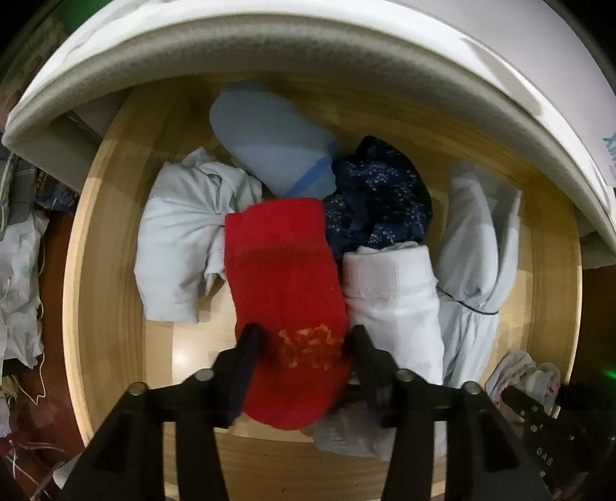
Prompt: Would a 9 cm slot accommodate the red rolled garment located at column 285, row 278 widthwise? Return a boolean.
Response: true

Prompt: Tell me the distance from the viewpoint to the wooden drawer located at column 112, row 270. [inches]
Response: ~4.3 in

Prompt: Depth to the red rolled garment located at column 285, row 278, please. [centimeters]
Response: ~11.1 cm

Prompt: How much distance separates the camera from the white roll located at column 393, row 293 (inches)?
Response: ~4.7 in

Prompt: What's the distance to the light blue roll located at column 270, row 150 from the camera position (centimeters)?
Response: ~13.0 cm

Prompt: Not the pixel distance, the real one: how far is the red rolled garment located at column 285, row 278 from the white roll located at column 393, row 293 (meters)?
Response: ~0.058 m

